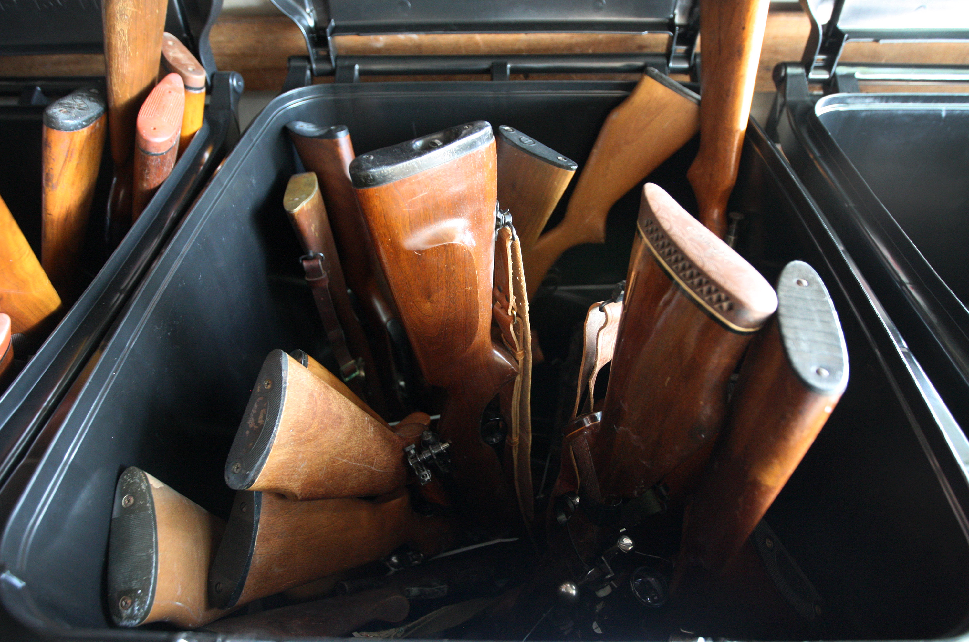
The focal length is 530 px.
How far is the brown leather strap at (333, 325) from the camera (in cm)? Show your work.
Edge pixels: (310, 253), (361, 394)
Real span: about 22.2 cm
Span in the image = sqrt((361 - 310)^2 + (394 - 253)^2) = 150 px
Distance = focal length * real span / span in the image = 530 * 22.2 / 150 = 78.4 cm
